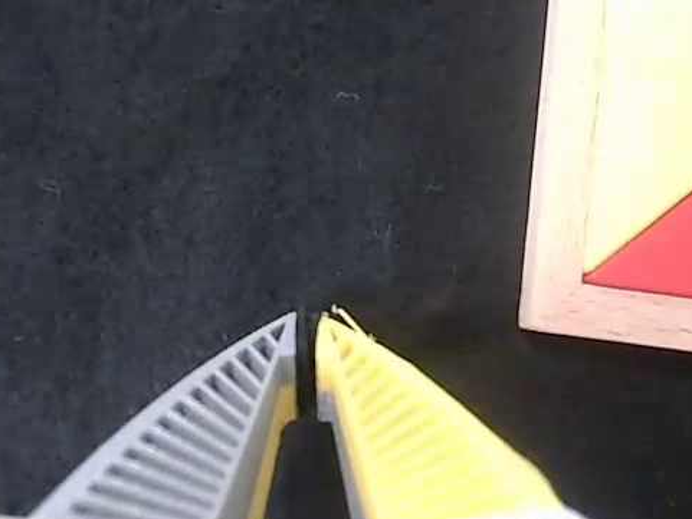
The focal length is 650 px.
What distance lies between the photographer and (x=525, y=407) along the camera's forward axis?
5.26 inches

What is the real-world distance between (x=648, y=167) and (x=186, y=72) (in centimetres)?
9.8

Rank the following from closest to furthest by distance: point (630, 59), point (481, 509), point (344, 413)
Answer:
point (481, 509)
point (344, 413)
point (630, 59)

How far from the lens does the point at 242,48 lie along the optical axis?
5.47 inches

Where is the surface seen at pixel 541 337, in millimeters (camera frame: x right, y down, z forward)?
(40, 16, 134)

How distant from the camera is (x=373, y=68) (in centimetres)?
13.8

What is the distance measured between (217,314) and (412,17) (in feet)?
0.246

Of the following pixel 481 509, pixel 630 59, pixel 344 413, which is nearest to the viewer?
pixel 481 509

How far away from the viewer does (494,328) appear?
13.4 centimetres

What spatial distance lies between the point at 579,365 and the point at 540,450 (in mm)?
19

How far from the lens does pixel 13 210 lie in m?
0.138

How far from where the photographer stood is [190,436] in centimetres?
9.8

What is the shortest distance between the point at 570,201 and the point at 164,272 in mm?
85

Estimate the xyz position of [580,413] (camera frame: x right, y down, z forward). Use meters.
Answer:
(0.047, 0.031, 0.133)

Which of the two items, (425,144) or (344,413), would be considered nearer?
(344,413)

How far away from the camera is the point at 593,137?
0.441 ft

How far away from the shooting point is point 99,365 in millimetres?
136

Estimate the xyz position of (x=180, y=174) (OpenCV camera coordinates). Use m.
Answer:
(-0.035, -0.018, 0.138)

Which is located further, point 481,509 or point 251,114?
point 251,114

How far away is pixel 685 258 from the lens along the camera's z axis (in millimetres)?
133

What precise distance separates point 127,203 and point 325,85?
0.160ft

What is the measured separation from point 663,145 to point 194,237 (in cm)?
9.8
